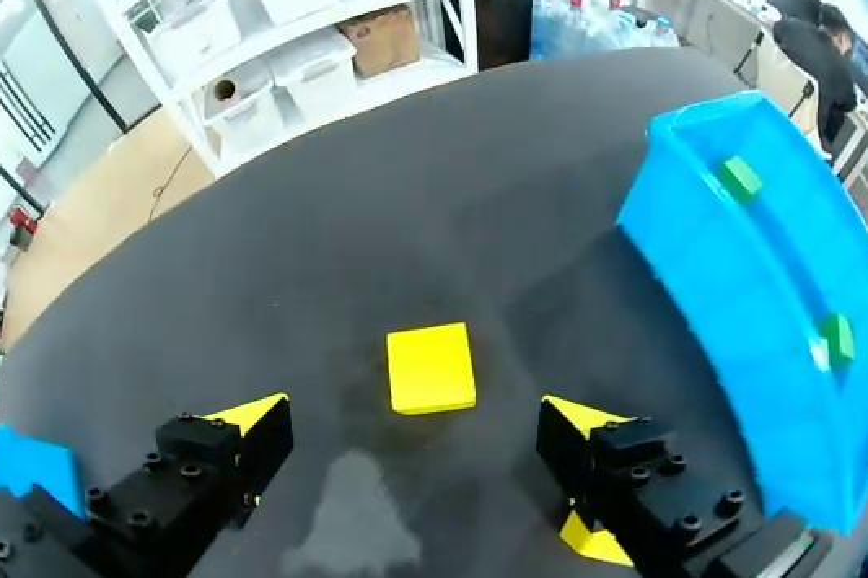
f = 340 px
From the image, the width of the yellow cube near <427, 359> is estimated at 30 millimeters.
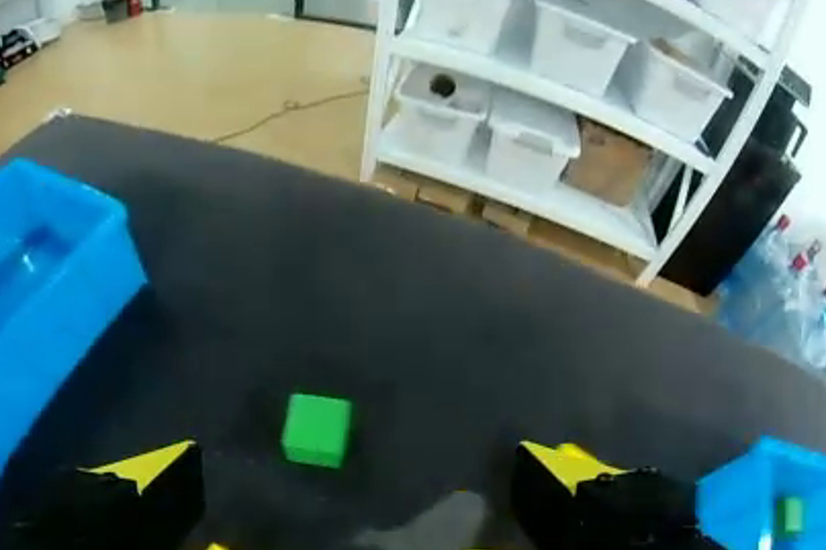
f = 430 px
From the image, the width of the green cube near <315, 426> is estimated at 31 millimeters.
